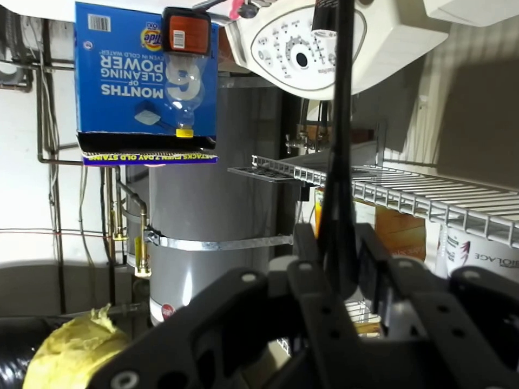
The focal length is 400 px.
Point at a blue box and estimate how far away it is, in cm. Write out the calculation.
Location: (132, 114)
Edge pixels: (75, 83), (216, 84)
Size in pixels = sqrt((216 - 75)^2 + (84 - 83)^2) = 141 px
Physical size ≈ 27.3 cm
Depth = focal length * physical size / size in pixels = 400 * 27.3 / 141 = 77.4 cm
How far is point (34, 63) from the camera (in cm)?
172.0
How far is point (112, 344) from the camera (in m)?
1.371
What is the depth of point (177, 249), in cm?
121.3
